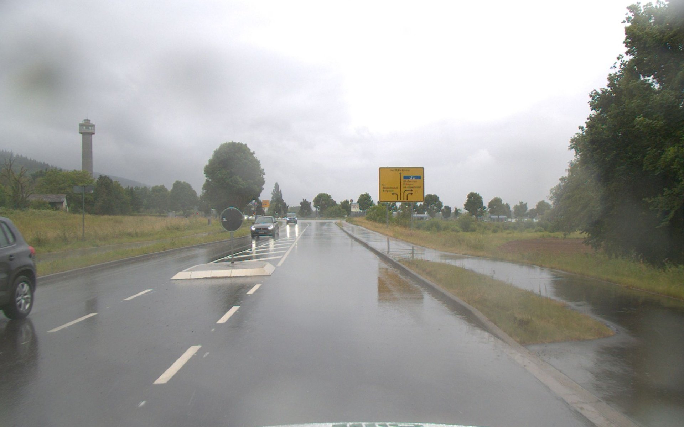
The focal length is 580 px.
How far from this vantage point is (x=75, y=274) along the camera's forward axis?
16903 millimetres

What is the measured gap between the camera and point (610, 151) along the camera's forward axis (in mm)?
22916

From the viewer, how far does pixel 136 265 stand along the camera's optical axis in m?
22.6

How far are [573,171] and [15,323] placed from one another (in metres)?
27.2

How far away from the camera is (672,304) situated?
10.8 m

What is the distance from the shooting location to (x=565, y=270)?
1535 centimetres

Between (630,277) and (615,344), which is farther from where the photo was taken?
(630,277)

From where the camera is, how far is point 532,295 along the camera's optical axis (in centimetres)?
994

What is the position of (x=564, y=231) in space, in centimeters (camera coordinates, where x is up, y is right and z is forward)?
(-131, 1373, 3639)

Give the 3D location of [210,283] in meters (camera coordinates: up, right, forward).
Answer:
(-1.78, -3.45, 14.52)

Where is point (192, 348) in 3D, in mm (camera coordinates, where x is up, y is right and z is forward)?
(-1547, -1807, 6715)

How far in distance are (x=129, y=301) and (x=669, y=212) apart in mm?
20891

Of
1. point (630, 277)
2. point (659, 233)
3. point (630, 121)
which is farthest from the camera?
point (659, 233)

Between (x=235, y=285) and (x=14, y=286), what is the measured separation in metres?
6.09

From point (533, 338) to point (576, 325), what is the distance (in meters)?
0.98

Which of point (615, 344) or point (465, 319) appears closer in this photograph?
point (615, 344)

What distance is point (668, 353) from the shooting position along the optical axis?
635 cm

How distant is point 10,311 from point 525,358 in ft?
25.6

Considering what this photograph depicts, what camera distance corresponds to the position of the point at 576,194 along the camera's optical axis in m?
30.5

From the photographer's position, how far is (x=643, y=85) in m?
22.0

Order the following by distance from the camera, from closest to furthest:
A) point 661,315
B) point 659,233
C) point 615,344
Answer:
1. point 615,344
2. point 661,315
3. point 659,233

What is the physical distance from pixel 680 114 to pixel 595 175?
22.1ft

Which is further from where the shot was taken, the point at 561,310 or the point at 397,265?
the point at 397,265
